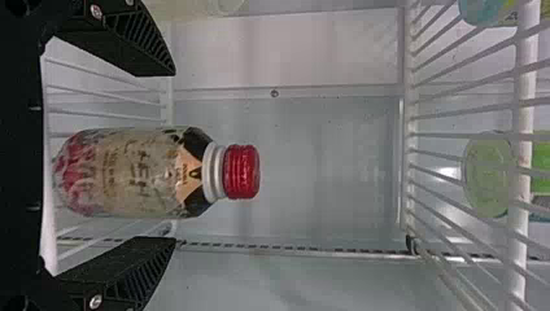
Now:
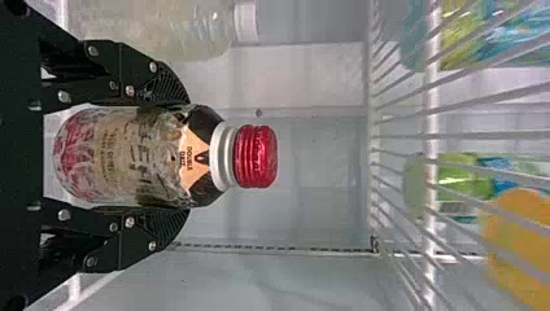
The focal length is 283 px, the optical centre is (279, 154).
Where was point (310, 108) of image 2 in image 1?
[335, 86]
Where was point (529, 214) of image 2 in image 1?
out of view
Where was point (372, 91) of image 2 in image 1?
[411, 65]
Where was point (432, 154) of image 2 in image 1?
[527, 128]
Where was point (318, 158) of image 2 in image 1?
[343, 145]
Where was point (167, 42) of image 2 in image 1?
out of view
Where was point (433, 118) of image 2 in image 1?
[532, 77]
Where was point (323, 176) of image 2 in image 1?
[349, 166]
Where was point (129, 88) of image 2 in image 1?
[99, 10]
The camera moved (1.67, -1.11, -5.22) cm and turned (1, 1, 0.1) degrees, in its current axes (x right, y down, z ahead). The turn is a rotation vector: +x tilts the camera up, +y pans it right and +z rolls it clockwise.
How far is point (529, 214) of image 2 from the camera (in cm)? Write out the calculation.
In image 1: out of view, so can't triangulate
Depth ≈ 10.9 cm
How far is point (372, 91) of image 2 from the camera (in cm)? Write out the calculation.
In image 1: (411, 65)
Lens distortion: small
With the camera's turn undone = (411, 65) rotated by (-1, -1, -0.1) degrees = (404, 71)
Shift in x = 404 - 372 = 32 px
Pixels from centre = 404 - 279 = 125 px
Depth = (focal length · move right - pixels from centre · move ahead) / shift = (283 · 1.67 - 125 · (-5.22)) / 32 = (472.61 - (-652.5)) / 32 = 1125.11 / 32 = 35.2 cm
